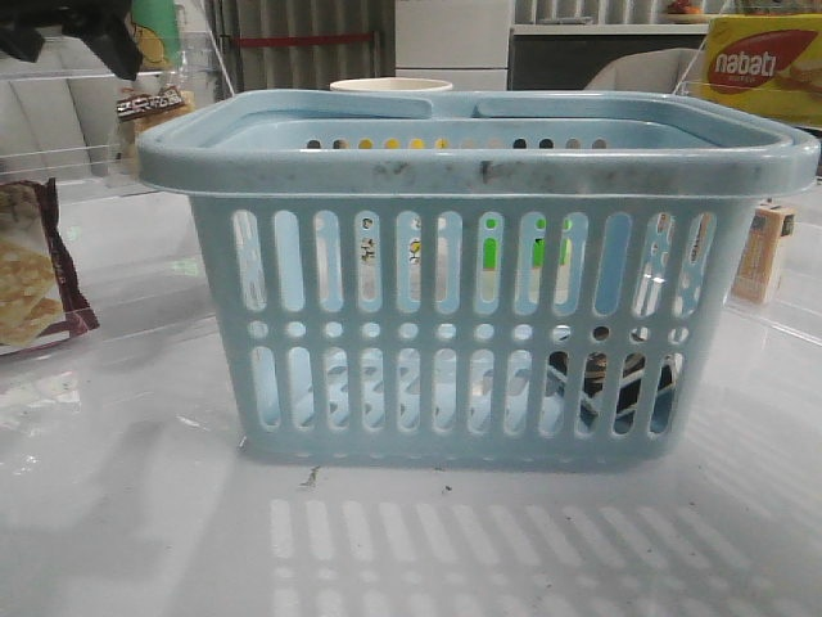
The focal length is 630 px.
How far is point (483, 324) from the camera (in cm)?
31.3
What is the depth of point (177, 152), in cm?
26.9
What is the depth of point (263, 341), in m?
0.32
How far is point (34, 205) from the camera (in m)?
0.47
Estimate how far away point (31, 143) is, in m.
1.46
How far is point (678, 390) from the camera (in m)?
0.33
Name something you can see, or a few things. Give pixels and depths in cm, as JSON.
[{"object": "yellow nabati wafer box", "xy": [772, 66], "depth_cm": 58.5}, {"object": "beige small carton box", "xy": [776, 224], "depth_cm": 52.3}, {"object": "beige armchair background", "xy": [664, 72], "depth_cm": 162.8}]
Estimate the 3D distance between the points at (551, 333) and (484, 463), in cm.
9.7
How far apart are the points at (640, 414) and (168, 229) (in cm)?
62.3
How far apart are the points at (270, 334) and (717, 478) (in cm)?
25.7
